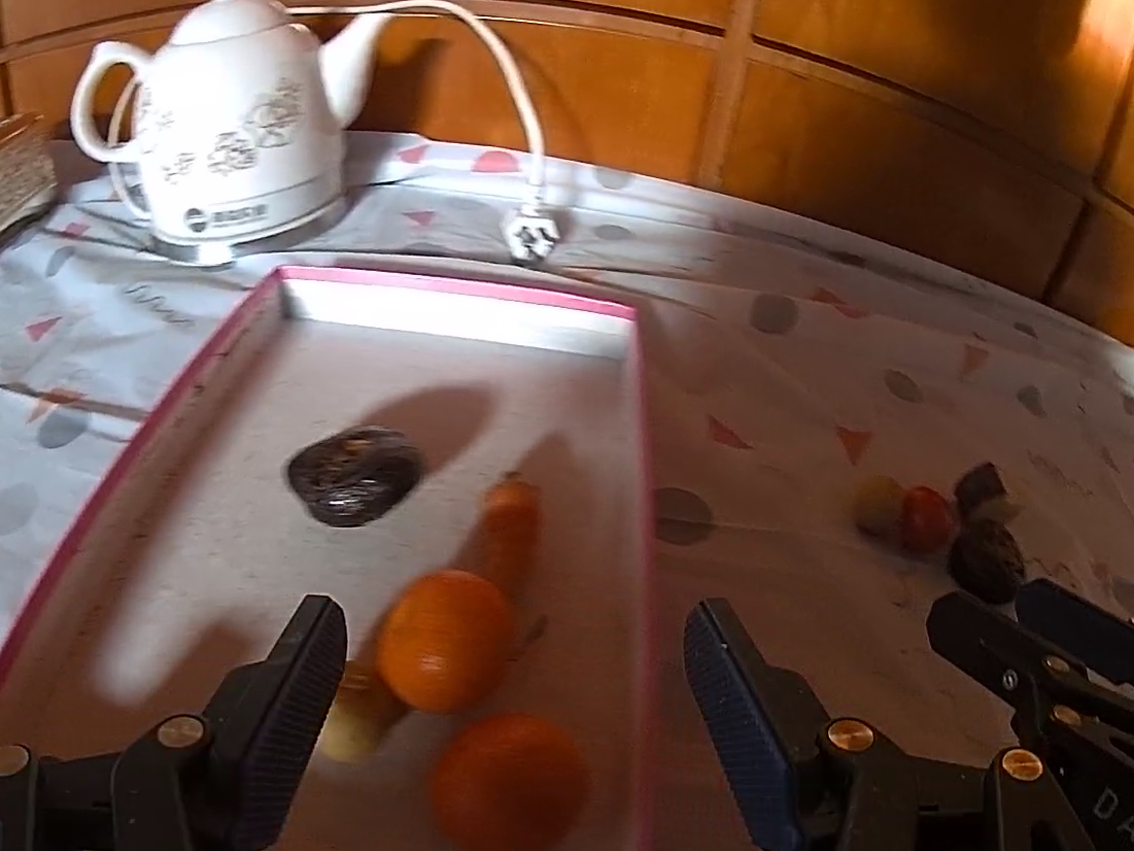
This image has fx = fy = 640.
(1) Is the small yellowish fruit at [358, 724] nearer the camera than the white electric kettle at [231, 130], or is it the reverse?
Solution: I'd say the small yellowish fruit.
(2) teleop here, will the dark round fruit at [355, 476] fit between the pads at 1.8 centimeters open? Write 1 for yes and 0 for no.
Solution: 0
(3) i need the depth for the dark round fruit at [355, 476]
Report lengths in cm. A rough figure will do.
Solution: Looks like 20 centimeters.
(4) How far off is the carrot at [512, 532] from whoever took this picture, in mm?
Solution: I'd estimate 212 millimeters.
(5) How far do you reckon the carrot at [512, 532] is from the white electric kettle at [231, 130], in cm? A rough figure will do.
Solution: Approximately 30 centimeters.
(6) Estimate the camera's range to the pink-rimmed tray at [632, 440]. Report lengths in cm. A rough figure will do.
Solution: 24 centimeters, roughly.
